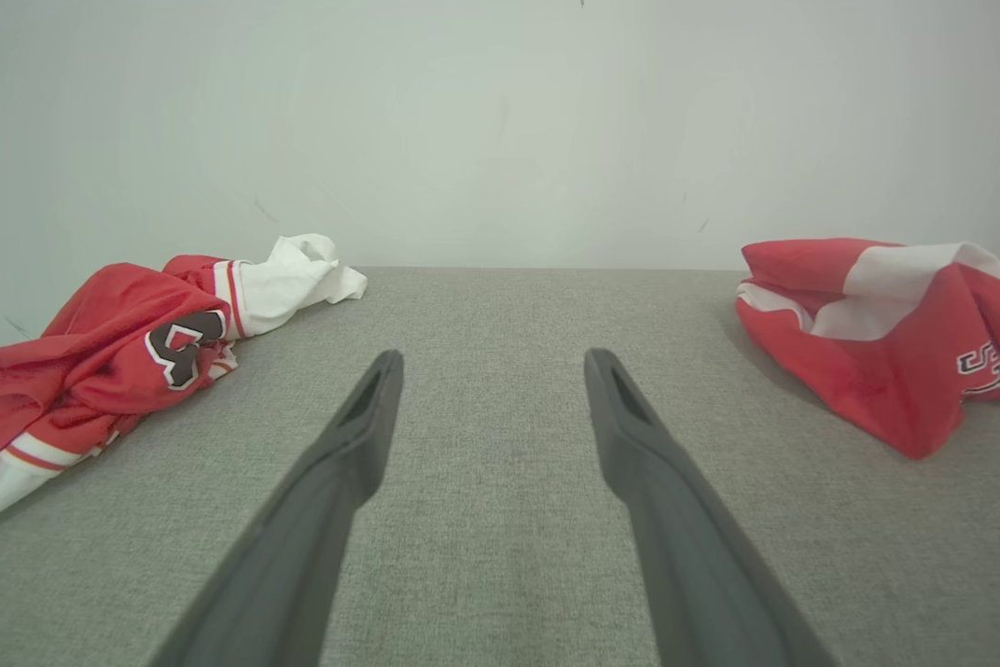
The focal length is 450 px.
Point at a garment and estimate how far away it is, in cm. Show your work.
Position in the image: (907, 331)
Endpoints: (905, 454), (913, 245)
Span in the image = √((913 - 905)² + (454 - 245)²) = 209 px
Real span ≈ 10.9 cm
Depth = focal length · real span / span in the image = 450 · 10.9 / 209 = 23.5 cm
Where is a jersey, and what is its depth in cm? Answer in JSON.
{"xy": [105, 359], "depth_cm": 24.4}
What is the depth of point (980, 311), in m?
0.208
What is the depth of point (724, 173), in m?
0.562
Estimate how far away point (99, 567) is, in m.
0.190
